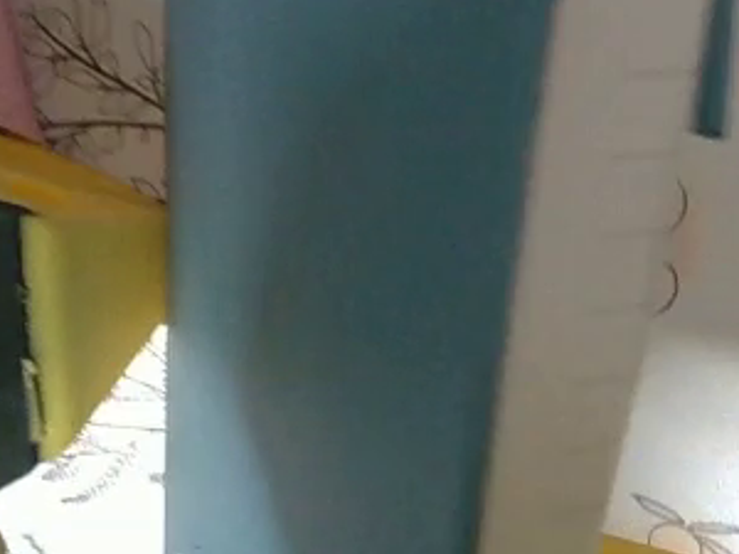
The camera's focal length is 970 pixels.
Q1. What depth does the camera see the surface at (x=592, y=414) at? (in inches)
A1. The surface at (x=592, y=414) sits about 2.6 in away.

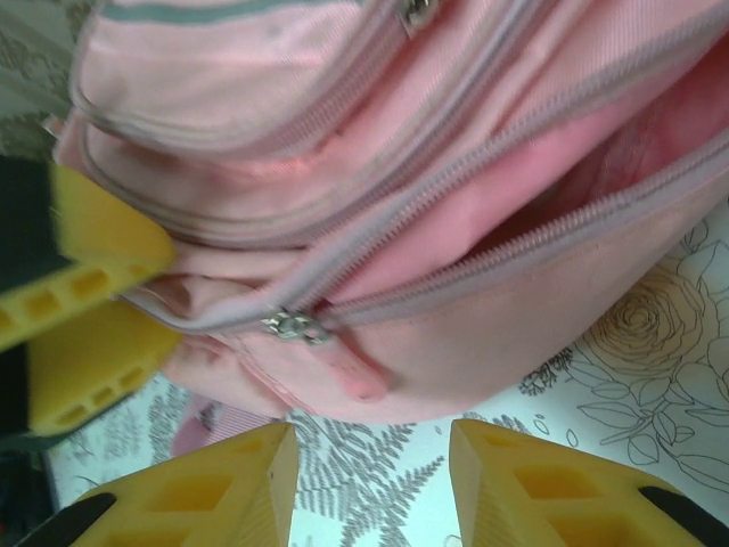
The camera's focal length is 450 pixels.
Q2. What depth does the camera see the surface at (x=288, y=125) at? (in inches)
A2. The surface at (x=288, y=125) sits about 5.0 in away.

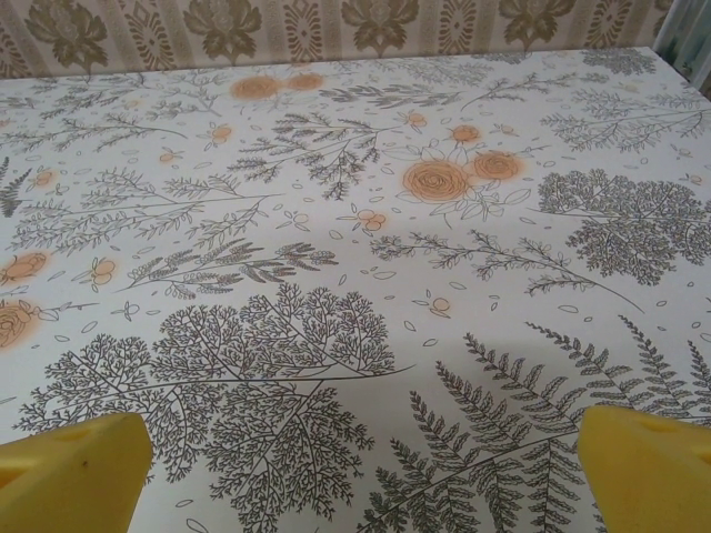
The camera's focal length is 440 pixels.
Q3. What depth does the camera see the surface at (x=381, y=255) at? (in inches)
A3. The surface at (x=381, y=255) sits about 8.9 in away.

